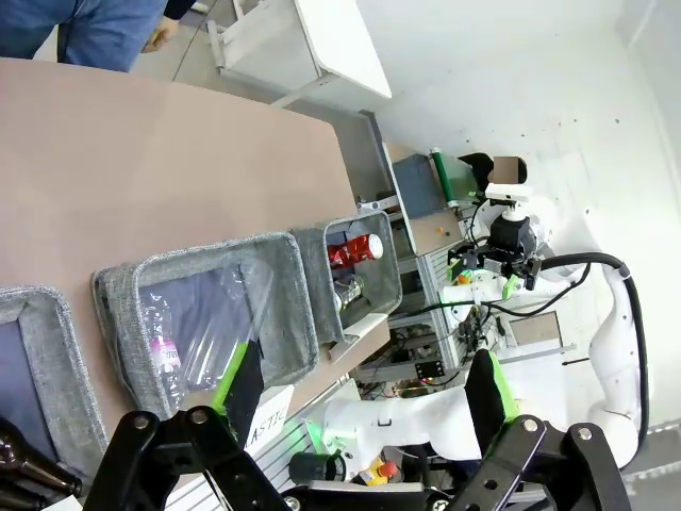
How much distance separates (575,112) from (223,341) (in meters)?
2.971

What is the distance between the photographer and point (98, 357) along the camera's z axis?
1.261 ft

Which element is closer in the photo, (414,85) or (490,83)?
(490,83)

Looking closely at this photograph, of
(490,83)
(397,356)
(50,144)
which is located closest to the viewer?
(50,144)

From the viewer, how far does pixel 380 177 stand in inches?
132.82

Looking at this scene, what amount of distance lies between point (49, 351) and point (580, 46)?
3.413 metres

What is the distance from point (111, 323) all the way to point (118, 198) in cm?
17.3

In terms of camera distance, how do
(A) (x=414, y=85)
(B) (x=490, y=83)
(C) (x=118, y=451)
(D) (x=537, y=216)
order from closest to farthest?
(C) (x=118, y=451)
(D) (x=537, y=216)
(B) (x=490, y=83)
(A) (x=414, y=85)

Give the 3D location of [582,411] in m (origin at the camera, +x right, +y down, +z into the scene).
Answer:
(1.972, 1.221, 2.546)

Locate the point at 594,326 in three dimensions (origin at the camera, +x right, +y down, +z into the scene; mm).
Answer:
(1943, 497, 2486)

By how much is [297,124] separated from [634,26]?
2.969 metres

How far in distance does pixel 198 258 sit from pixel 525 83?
2.968 meters

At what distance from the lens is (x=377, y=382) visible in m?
2.196

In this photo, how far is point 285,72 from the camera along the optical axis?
220.4 cm

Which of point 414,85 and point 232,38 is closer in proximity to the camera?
point 232,38

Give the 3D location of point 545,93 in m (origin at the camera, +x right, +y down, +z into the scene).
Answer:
(1.583, -1.298, 2.497)

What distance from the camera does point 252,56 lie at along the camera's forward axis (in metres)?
1.937

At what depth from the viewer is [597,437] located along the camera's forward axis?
0.087m

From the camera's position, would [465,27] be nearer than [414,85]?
Yes

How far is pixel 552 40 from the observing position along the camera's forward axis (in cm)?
237.9

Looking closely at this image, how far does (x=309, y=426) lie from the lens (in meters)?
0.856

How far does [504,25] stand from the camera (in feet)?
7.734
